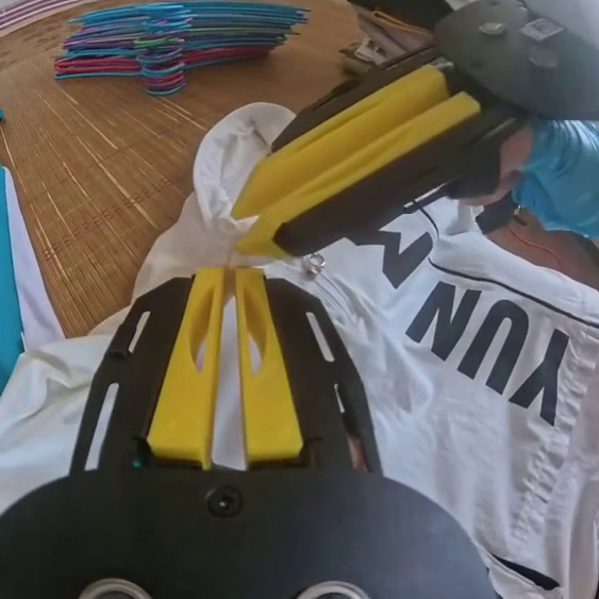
Prompt: Which is more close to camera, the point at (370, 319) or the point at (294, 330)?
Response: The point at (294, 330).

Prompt: Camera-to-point at (126, 206) range?
Response: 25.2 centimeters.

Prompt: What's the depth of the point at (26, 340) in this frame?
Response: 17.0 centimeters.

Prompt: How far apart, point to point, are the point at (26, 340) and the point at (149, 60)?
Response: 39.4 centimeters.

